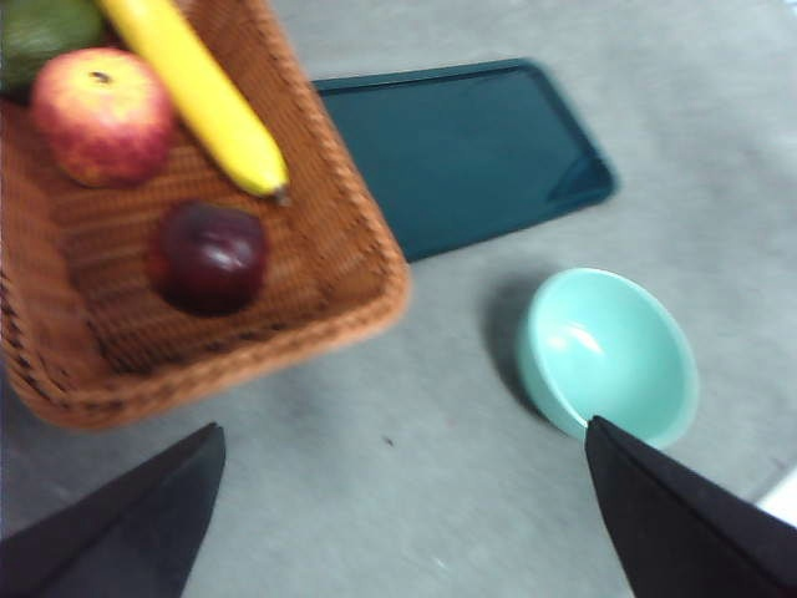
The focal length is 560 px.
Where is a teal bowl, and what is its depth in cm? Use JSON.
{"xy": [610, 355], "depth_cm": 42.8}
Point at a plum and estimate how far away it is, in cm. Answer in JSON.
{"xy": [209, 256], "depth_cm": 27.8}
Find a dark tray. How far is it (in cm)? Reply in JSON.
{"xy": [455, 150], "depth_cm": 46.6}
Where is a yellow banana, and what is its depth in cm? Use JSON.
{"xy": [201, 94], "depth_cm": 34.1}
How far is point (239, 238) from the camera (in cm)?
28.7
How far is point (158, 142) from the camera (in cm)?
31.4
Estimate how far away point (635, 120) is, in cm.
57.6
